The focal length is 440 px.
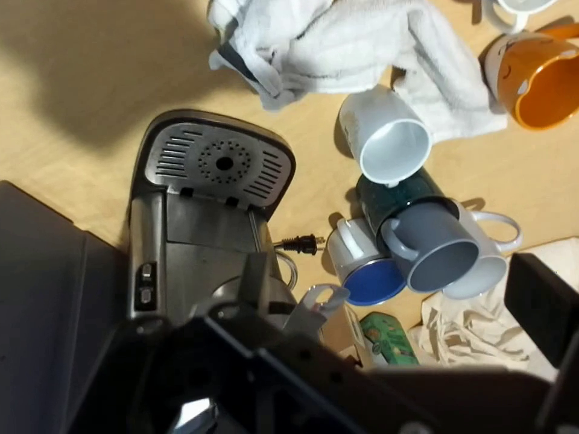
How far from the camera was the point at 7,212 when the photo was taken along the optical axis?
0.434 meters

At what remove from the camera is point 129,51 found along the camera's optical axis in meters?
0.401

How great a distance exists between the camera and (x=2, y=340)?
34.9cm

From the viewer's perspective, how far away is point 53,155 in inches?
17.79

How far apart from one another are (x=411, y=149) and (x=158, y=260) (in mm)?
279

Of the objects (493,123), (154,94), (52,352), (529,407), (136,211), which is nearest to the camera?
(529,407)

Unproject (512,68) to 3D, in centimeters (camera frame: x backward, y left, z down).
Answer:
(-45.4, -23.2, -15.5)

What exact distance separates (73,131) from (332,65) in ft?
0.854

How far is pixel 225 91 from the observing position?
0.446 meters

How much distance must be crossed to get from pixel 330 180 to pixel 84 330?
0.317 m

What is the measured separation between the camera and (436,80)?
19.24 inches

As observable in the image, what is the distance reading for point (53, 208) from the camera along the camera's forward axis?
1.625 feet

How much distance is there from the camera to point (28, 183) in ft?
1.533

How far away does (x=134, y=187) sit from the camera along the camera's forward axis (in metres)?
0.477

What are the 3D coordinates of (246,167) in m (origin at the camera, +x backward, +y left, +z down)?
(-0.489, 0.047, -0.054)

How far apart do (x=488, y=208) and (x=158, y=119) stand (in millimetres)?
492

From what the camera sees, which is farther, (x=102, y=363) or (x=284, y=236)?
(x=284, y=236)

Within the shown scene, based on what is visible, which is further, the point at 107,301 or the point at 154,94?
the point at 107,301

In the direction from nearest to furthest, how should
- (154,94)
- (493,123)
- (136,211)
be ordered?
(154,94), (136,211), (493,123)

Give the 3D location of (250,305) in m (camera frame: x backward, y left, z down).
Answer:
(-0.125, 0.011, 0.025)

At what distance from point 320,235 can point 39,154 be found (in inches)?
13.74

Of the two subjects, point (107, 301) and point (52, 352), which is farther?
point (107, 301)

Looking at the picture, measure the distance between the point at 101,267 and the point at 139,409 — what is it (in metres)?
0.454
